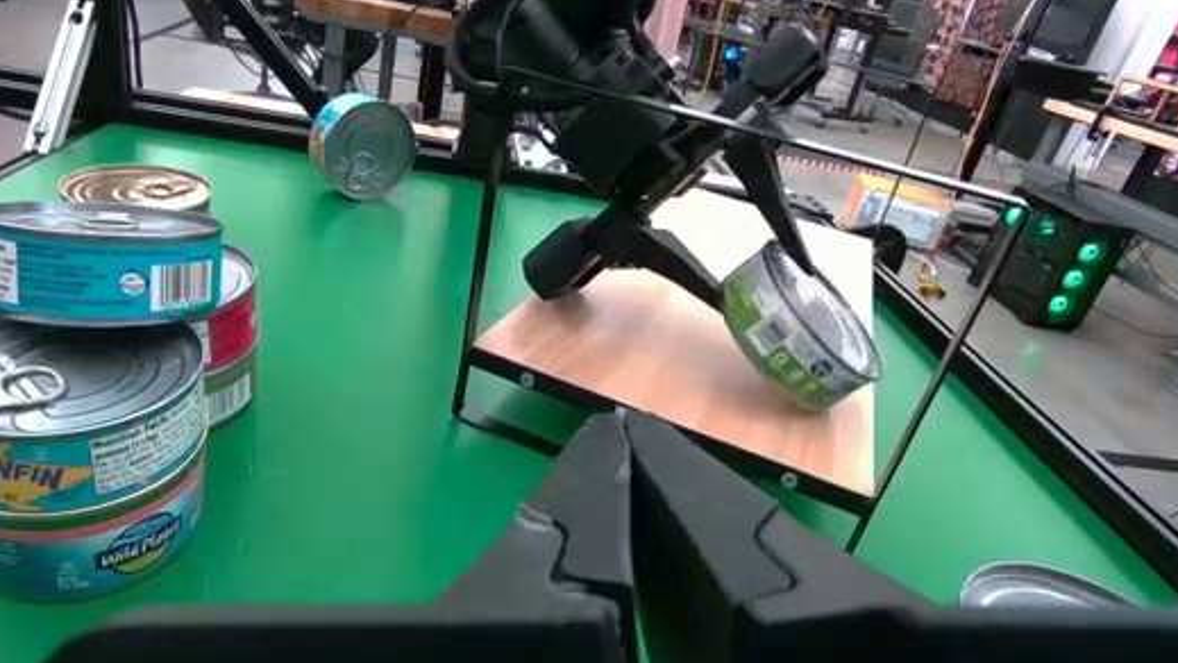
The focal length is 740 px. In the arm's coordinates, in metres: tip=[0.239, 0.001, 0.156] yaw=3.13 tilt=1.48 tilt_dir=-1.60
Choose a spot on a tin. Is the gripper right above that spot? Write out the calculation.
Tin: pixel (60, 409)
Where the gripper would land: below the picture
Offset right in the picture ≈ -0.145 m
Offset up in the picture ≈ 0.100 m
Picture right, in the arm's axes = (cos(yaw), sin(yaw)) = (cos(3.13), sin(3.13)) = (-1.000, 0.012)
Picture up, in the arm's axes = (-sin(yaw), cos(yaw)) = (-0.012, -1.000)
Move = offset right · picture right + offset up · picture up = -0.145 · (-1.000, 0.012) + 0.100 · (-0.012, -1.000) = (0.144, -0.102) m
Goal = tip + move = (0.239, 0.001) + (0.144, -0.102) = (0.383, -0.101) m
Distance to move = √(0.144² + (-0.102)²) = 0.176 m
Lined up (within 0.02 m)? 0.176 ≥ 0.02, so no
